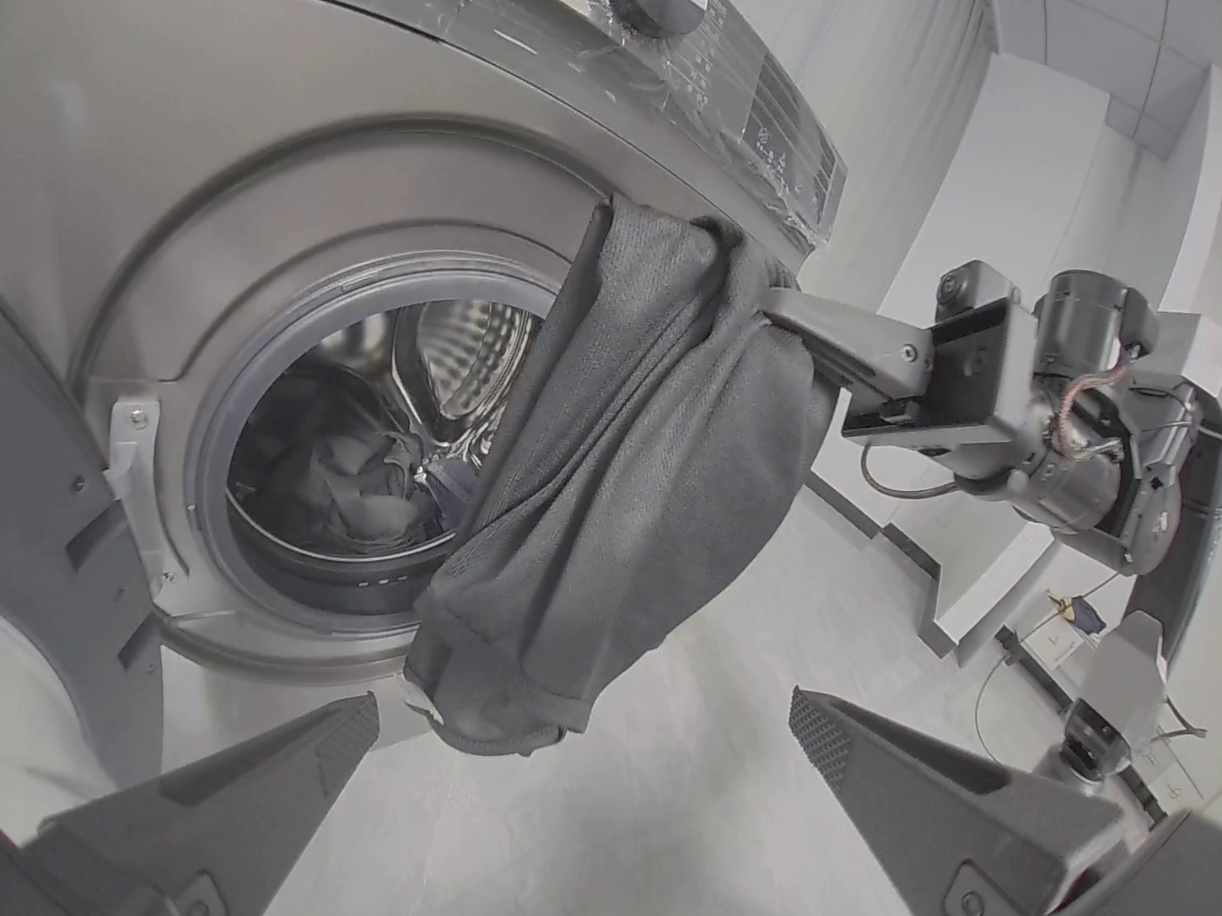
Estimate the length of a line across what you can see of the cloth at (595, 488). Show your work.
Actual span: about 12.3 cm
Edge pixels: (493, 440), (748, 561)
Apparent span = sqrt((748 - 493)^2 + (561 - 440)^2) = 282 px
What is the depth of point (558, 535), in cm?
16.6
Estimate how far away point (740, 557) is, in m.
0.186
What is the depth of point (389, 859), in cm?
41.2
